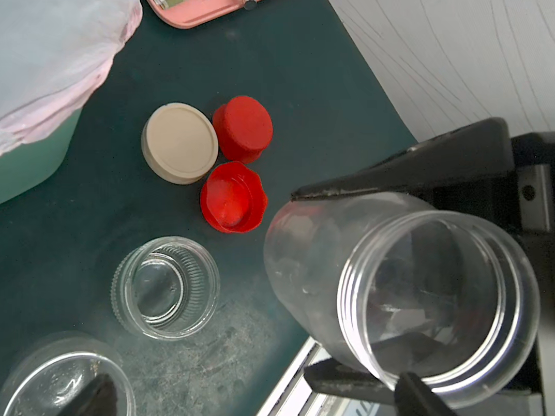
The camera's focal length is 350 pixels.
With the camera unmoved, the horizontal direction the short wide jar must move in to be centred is right.
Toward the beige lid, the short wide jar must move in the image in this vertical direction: up.
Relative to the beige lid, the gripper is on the right.
